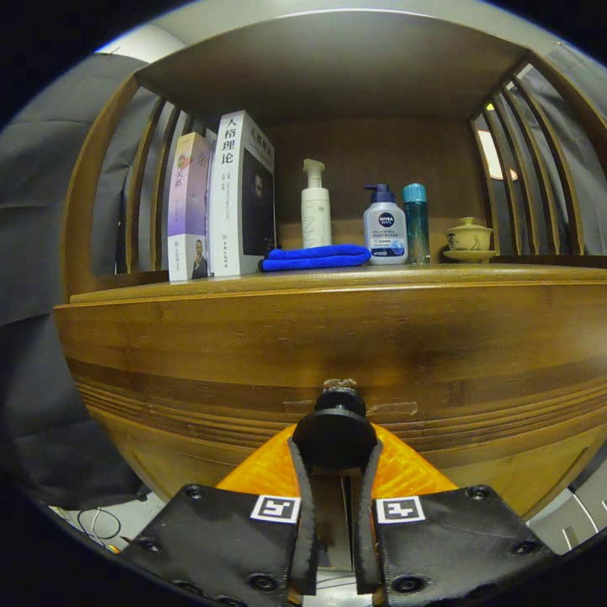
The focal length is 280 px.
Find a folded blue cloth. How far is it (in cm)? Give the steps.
Pixel: (314, 257)
Endpoints: (261, 261), (370, 254)
Apparent size = sqrt((370 - 261)^2 + (261 - 254)^2) = 109 px
Actual size ≈ 13.5 cm
Depth = focal length * actual size / apparent size = 280 * 13.5 / 109 = 34.7 cm
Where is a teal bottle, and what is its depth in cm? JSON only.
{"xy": [416, 221], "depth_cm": 37.8}
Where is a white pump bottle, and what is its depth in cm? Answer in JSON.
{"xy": [314, 207], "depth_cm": 36.7}
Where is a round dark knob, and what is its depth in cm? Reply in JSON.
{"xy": [334, 430], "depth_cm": 11.3}
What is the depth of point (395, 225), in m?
0.368
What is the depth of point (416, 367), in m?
0.150
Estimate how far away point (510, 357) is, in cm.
14.5
